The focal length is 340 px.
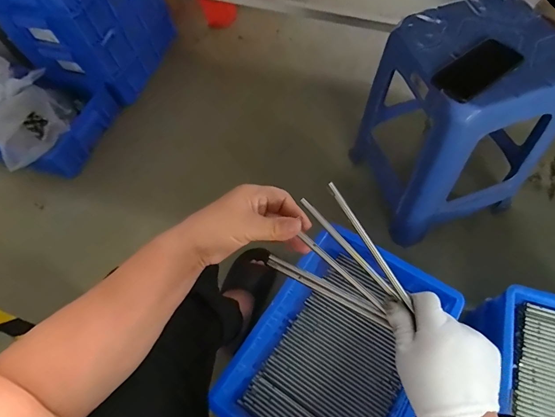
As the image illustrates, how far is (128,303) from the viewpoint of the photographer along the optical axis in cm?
33.3

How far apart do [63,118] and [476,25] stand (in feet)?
3.69

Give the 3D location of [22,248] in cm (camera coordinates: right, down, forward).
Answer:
(-90.7, 15.0, 131.7)

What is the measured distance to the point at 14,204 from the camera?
130.0 cm

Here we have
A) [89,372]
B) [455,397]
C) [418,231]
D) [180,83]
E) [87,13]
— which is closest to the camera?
[455,397]

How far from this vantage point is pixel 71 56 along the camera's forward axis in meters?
1.16

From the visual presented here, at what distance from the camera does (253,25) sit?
1450mm

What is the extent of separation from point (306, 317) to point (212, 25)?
48.03 inches

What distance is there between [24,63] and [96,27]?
437 mm

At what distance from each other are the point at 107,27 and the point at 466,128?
3.467 ft

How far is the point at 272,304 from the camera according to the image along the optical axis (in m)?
0.65

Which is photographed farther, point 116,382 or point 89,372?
point 116,382

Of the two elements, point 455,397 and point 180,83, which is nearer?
point 455,397

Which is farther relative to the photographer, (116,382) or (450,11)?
(450,11)

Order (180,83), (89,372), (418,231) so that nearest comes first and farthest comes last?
(89,372)
(418,231)
(180,83)

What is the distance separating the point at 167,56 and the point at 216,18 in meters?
0.24

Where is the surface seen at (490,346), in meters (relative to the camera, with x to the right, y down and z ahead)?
(0.193, 0.125, 0.288)

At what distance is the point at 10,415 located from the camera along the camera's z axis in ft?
0.92

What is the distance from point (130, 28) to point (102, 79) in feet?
0.78

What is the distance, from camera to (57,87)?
3.993 feet

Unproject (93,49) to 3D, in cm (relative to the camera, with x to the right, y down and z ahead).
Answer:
(-55.6, -48.3, 113.4)

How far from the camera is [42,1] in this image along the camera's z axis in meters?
0.99

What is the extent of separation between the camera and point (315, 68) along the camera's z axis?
152.9 cm
